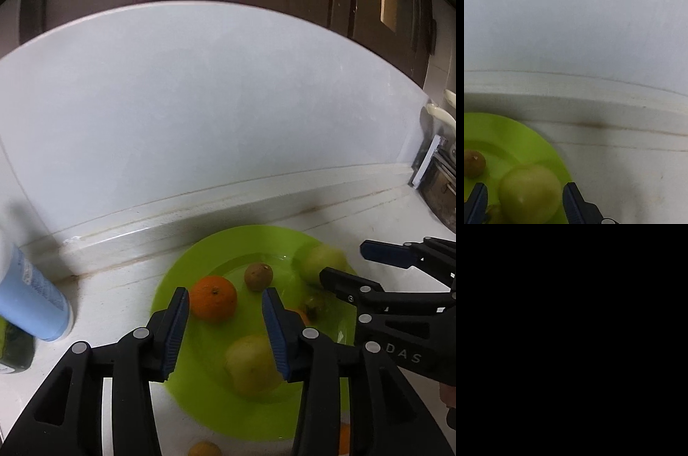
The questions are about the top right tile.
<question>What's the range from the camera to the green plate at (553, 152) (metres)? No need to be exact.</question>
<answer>Maybe 0.19 metres.</answer>
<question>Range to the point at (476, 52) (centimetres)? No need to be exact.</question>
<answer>Its depth is about 18 centimetres.</answer>
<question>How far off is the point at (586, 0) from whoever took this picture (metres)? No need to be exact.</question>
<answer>0.15 metres.</answer>
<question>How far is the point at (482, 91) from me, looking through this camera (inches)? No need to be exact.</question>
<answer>Somewhere near 8 inches.</answer>
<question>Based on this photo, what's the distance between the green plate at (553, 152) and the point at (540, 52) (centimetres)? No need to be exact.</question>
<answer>I'd say 10 centimetres.</answer>
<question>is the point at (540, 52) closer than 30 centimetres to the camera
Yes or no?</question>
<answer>Yes</answer>
